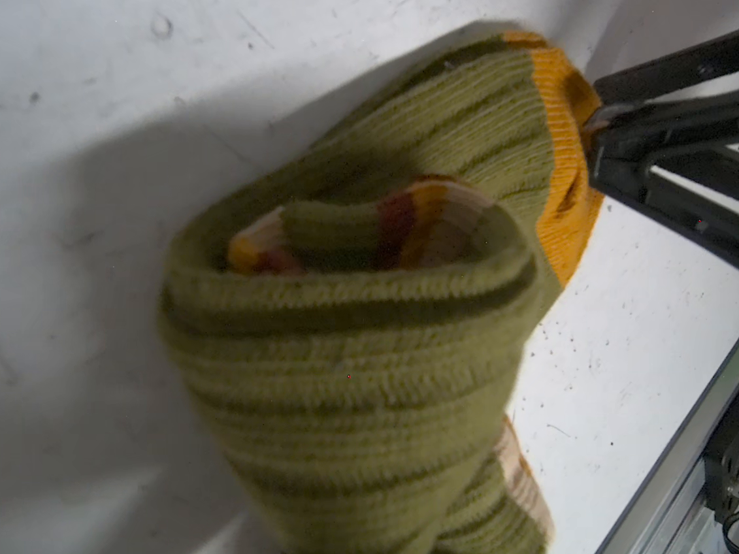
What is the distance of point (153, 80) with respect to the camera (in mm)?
72

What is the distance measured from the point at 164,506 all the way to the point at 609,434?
192 millimetres

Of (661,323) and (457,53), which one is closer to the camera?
(457,53)

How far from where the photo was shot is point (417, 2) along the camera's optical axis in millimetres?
98

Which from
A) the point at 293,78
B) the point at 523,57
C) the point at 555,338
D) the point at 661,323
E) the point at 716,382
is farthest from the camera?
the point at 716,382

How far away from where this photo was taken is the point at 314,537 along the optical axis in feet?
0.216

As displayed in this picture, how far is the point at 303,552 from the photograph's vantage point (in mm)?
67

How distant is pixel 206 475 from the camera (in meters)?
0.095

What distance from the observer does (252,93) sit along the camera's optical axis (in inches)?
3.21

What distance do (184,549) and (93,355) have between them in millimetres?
47

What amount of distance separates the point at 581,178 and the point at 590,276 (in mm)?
61

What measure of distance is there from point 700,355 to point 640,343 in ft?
0.256

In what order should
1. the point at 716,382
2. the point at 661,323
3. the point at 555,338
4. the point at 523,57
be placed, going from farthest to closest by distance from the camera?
1. the point at 716,382
2. the point at 661,323
3. the point at 555,338
4. the point at 523,57

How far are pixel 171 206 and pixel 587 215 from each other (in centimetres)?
11.3

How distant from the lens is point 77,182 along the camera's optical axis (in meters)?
0.069

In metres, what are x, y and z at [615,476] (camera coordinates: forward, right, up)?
(0.218, 0.118, -0.090)

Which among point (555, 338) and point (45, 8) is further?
point (555, 338)

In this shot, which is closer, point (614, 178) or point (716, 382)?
point (614, 178)

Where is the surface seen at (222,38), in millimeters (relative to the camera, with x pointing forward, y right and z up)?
(77, -26, 39)

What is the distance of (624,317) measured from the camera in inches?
7.59

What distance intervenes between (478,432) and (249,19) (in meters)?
0.077

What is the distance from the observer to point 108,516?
0.276ft

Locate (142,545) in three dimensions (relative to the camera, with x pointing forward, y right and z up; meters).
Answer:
(0.089, -0.047, -0.052)
